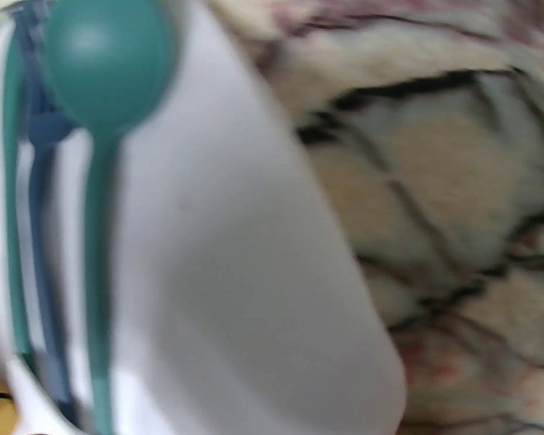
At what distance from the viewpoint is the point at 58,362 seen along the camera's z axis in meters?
0.113

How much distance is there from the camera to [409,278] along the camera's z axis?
0.286ft

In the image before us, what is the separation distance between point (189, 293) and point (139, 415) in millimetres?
50

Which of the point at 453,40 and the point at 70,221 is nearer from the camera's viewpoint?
the point at 453,40

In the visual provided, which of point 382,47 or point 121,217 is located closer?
point 382,47

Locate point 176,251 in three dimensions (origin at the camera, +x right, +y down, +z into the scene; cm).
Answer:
(-2.4, 0.9, 9.9)

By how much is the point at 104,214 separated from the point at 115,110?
1.15 inches

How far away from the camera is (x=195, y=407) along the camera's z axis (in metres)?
0.103

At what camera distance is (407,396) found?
3.58 inches

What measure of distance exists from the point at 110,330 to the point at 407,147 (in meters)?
0.096

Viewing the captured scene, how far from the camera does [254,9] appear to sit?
0.283 feet

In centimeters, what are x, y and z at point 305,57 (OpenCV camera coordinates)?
(0.9, -3.7, 8.5)

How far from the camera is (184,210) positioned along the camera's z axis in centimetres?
9.6

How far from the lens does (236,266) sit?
95 mm

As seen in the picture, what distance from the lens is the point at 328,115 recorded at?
0.284 ft

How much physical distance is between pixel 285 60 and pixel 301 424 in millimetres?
90

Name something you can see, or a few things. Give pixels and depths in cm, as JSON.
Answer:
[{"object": "green spoon", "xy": [109, 49], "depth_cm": 8.1}]
